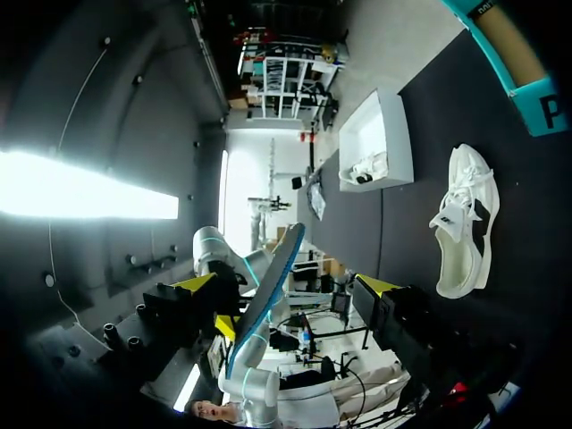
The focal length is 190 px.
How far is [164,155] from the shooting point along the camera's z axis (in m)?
3.013

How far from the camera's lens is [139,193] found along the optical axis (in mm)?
1432

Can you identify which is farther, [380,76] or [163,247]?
[163,247]

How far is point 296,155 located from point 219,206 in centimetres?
238.6

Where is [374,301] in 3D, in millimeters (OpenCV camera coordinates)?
(42, 44, 77)

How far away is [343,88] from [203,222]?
14.566ft

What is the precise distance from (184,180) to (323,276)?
365.5 cm

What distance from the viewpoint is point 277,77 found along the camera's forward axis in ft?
9.897

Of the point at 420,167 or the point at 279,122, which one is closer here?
the point at 420,167

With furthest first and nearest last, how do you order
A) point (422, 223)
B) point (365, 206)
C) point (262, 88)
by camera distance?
point (262, 88) > point (365, 206) > point (422, 223)

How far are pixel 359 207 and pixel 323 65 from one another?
3.161 meters

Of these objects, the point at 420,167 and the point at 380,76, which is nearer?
the point at 420,167

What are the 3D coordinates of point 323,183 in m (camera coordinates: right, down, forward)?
(0.284, -0.214, 1.458)

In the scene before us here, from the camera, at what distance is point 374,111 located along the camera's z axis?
0.573 meters

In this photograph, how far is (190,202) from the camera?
434.0 cm

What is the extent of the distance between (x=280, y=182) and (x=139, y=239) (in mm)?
3223

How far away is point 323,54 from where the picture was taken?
2.342 m

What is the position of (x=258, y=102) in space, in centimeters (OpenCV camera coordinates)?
(-73.7, -276.3, 422.1)

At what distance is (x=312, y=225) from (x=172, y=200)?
1.759 m

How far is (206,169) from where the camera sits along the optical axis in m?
4.646

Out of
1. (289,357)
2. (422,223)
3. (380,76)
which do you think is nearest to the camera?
(422,223)

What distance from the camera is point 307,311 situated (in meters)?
2.098

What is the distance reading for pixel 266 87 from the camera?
3324 millimetres
